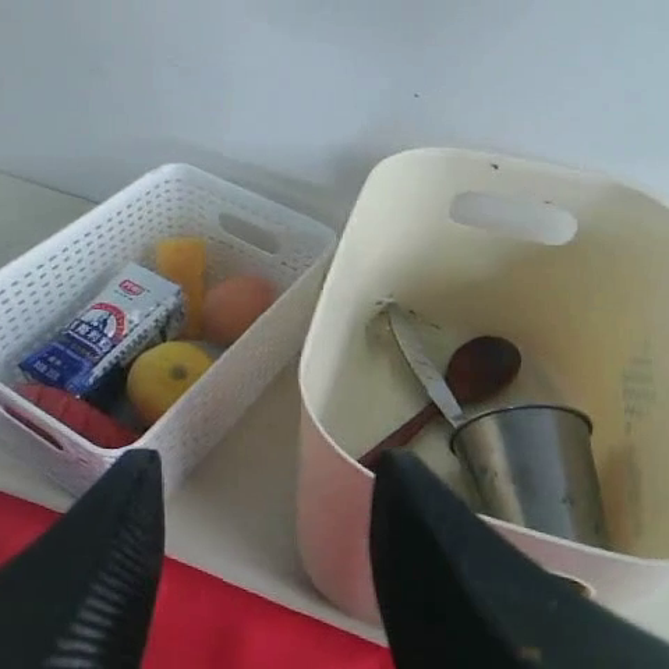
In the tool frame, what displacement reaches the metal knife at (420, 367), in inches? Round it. right by 4 in, down by 5 in and forward by 13 in
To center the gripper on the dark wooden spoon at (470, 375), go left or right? right
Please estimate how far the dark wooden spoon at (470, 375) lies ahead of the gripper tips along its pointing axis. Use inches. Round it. 12 in
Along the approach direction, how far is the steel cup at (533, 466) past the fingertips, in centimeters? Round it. 20 cm
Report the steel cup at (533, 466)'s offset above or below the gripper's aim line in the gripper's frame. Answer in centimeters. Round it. down by 12 cm
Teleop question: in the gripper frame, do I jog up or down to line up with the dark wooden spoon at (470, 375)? down
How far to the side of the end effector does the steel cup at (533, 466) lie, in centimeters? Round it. right by 14 cm
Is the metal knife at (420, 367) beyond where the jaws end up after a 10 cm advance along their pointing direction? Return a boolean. true
